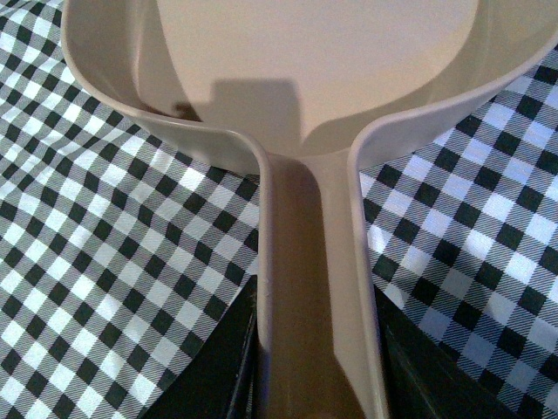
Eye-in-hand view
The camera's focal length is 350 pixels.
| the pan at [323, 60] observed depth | 18.0cm |
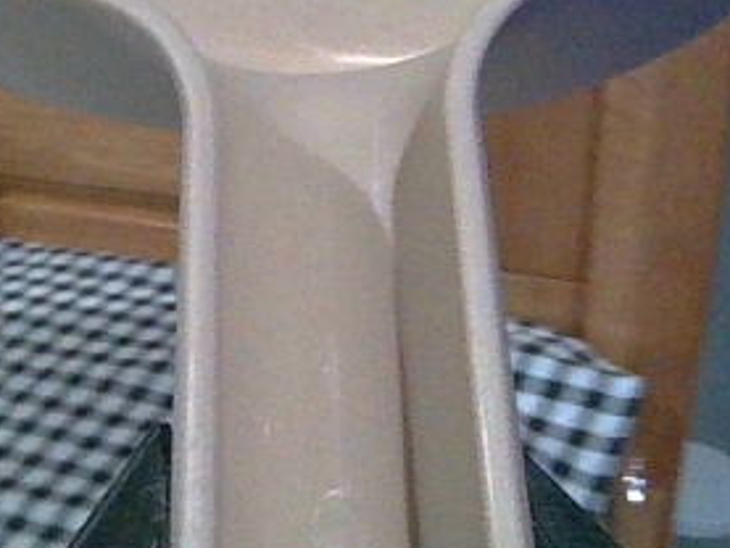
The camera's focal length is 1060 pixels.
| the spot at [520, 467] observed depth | 8.4cm |
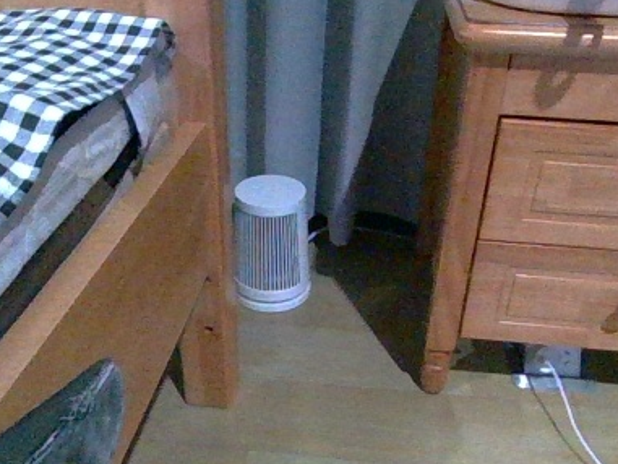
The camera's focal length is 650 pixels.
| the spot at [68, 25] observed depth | 51.9cm |
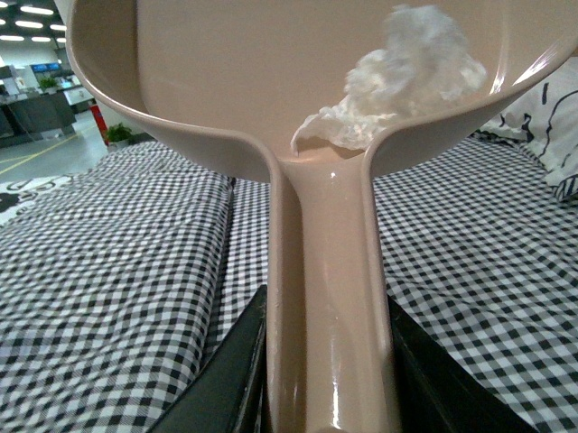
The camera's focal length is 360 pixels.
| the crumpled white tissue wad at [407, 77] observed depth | 15.3cm |
